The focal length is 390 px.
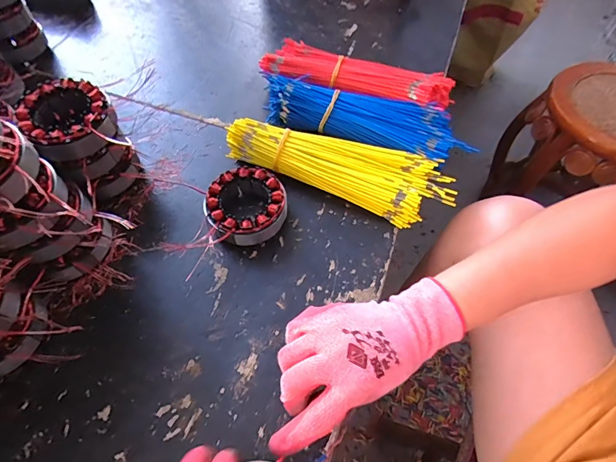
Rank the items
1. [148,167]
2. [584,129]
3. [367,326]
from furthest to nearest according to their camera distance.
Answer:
[584,129] → [148,167] → [367,326]

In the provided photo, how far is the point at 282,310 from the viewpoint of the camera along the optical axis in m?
0.387

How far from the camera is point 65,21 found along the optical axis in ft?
2.107

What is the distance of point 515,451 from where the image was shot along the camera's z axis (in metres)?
0.399

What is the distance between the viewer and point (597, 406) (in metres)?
0.383

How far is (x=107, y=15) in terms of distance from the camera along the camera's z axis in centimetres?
66.9

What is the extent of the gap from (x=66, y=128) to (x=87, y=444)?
0.928 feet

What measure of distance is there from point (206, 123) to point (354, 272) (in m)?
0.288

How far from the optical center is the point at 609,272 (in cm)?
30.9

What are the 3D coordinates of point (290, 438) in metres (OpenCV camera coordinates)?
(-0.012, 0.139, 0.259)

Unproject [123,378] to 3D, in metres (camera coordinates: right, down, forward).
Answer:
(-0.169, 0.135, 0.352)

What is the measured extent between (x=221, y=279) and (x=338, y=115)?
0.245 m

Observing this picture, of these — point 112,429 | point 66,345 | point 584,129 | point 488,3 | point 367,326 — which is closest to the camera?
point 367,326

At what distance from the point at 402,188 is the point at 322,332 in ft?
0.723

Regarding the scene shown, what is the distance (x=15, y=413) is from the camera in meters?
0.337

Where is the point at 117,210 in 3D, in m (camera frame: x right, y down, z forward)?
(-0.223, -0.024, 0.451)

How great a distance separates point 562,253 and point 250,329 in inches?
10.95

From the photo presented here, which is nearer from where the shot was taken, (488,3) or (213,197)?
(213,197)

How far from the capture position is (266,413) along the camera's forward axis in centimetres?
33.6

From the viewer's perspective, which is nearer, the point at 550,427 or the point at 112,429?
the point at 112,429

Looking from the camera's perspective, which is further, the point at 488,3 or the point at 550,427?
the point at 488,3

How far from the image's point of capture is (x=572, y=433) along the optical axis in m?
0.383

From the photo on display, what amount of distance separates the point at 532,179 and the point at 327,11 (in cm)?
85.2
